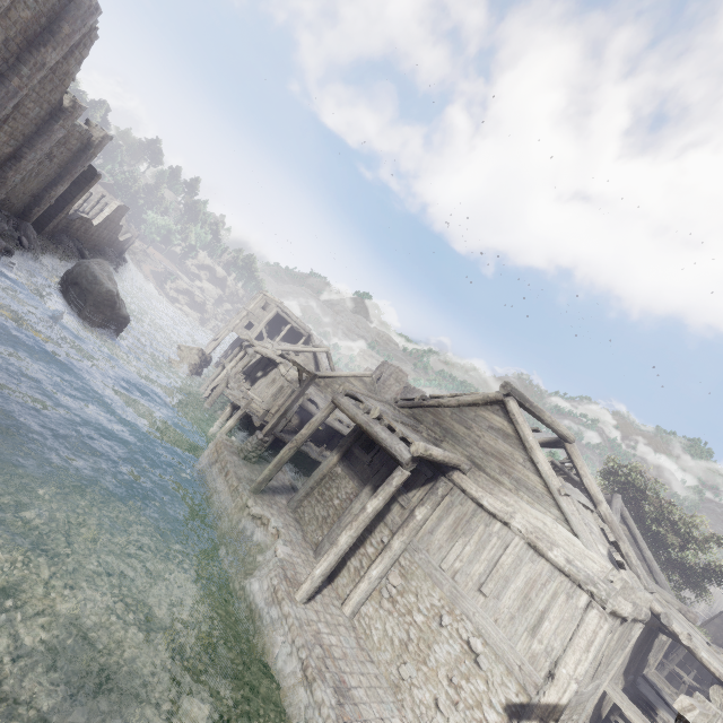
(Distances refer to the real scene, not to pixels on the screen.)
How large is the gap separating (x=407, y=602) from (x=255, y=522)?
5670mm

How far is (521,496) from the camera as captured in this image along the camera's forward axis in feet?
33.3

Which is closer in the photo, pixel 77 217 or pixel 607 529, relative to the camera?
pixel 607 529

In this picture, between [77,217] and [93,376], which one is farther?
[77,217]

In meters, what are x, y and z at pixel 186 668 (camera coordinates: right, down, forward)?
(-3.55, 6.24, 7.36)

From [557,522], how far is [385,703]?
20.0ft

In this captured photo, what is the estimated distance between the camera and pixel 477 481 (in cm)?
1105

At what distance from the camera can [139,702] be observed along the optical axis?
20.5 feet

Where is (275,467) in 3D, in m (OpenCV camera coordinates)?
(-3.25, 3.97, 13.60)

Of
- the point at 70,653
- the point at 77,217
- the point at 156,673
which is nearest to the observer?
the point at 70,653

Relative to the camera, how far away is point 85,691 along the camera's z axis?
5844 mm

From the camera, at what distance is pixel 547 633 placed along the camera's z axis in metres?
8.15

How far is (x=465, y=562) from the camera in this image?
9.93 meters

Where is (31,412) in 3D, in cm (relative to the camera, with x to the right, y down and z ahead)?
(-1020, 159, 1116)

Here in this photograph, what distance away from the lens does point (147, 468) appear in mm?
12992

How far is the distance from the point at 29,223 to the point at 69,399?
23.1 metres

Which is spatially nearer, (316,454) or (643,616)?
(643,616)

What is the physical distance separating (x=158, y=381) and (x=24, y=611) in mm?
18273

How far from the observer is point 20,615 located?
6133mm

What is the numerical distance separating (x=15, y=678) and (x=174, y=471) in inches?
352

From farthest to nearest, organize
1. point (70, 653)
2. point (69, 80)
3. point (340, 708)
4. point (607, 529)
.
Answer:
point (69, 80) > point (607, 529) > point (340, 708) > point (70, 653)

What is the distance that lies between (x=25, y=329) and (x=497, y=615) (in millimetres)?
20881

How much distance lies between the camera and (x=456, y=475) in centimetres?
1148
